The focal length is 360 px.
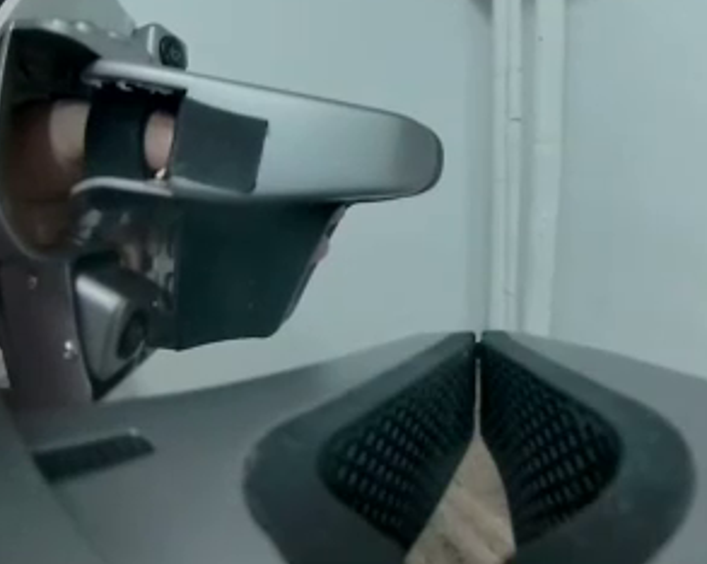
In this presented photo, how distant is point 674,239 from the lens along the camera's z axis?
0.749 meters

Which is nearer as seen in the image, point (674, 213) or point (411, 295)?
point (674, 213)

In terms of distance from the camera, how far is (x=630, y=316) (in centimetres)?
95.1

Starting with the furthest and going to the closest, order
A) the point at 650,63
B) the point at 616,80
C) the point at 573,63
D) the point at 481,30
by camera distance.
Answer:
the point at 481,30 → the point at 573,63 → the point at 616,80 → the point at 650,63

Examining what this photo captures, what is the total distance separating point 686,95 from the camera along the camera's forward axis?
0.578 meters

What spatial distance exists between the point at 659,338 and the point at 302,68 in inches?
54.38

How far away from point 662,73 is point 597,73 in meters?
0.221

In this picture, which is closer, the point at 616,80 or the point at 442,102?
the point at 616,80

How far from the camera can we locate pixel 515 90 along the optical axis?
2.936 ft

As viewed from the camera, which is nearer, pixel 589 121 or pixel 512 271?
pixel 589 121

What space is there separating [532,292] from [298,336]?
772 millimetres

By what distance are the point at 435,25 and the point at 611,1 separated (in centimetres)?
65.4

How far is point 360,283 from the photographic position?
52.67 inches

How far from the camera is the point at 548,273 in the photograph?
3.269 feet

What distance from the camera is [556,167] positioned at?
0.869 meters

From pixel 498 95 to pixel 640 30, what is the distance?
48.3cm

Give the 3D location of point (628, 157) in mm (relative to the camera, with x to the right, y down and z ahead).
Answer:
(773, -313, 802)

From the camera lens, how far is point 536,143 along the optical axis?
86.0cm

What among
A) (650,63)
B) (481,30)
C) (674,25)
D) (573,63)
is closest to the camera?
(674,25)

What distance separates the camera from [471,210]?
140.9 cm

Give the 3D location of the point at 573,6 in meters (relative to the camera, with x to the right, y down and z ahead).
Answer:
(0.665, -0.857, 0.783)

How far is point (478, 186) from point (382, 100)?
542mm

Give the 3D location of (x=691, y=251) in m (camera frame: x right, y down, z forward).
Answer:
(0.866, -0.011, 0.712)
